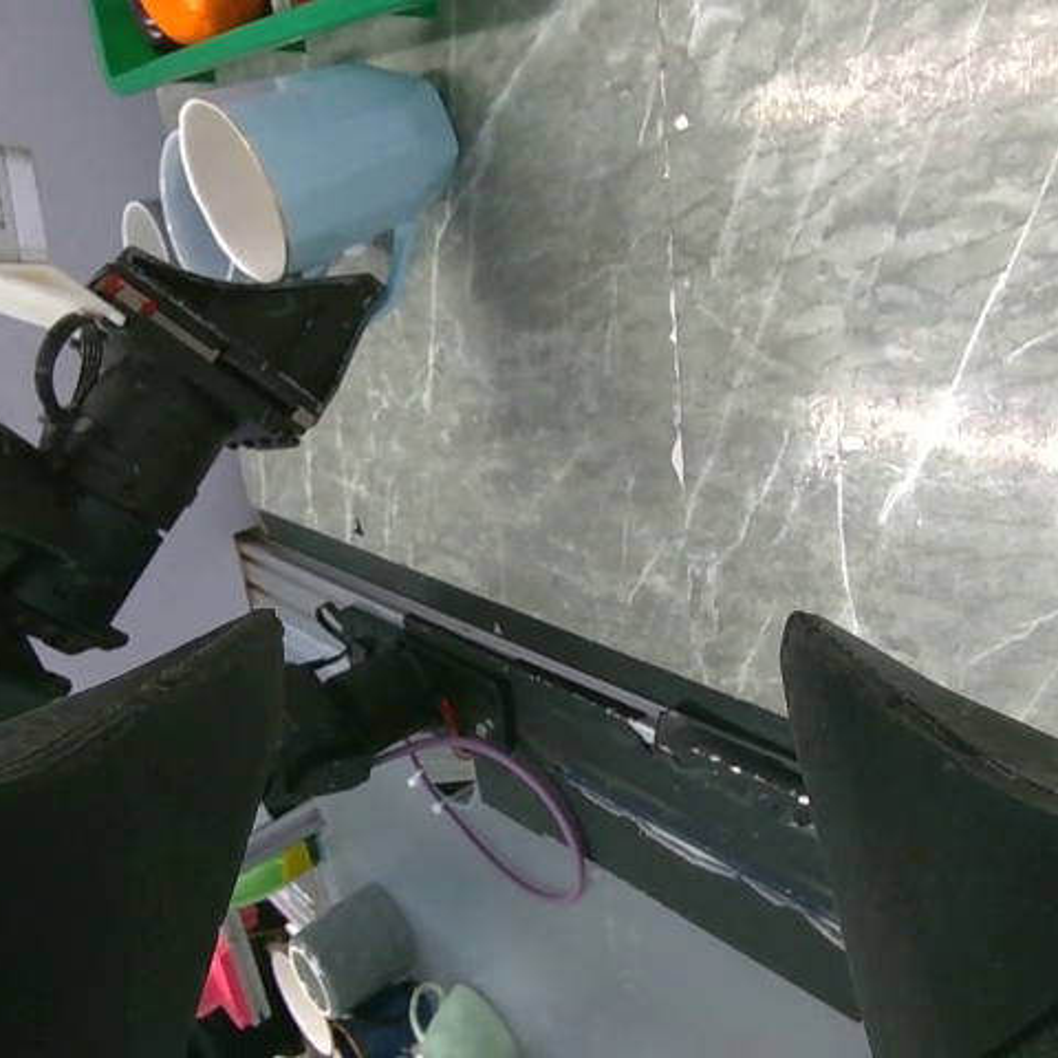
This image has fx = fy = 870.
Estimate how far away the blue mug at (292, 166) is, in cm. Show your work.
Actual size ≈ 11.9 cm
Edge pixels: (180, 136), (431, 204)
Size in the image = √((431 - 180)² + (204 - 136)²) = 260 px
Distance = focal length × actual size / size in the image = 870 × 11.9 / 260 = 39.8 cm
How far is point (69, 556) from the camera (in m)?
0.316
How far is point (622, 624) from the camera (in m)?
0.460
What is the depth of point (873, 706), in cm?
10.5
